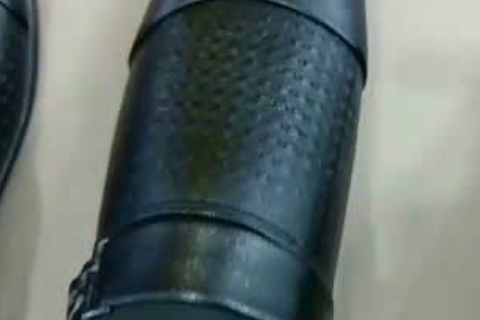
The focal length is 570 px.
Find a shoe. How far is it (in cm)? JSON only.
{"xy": [205, 284], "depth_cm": 13.3}
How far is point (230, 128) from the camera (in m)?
0.15
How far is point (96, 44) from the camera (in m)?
0.21
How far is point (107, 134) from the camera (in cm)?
21.8
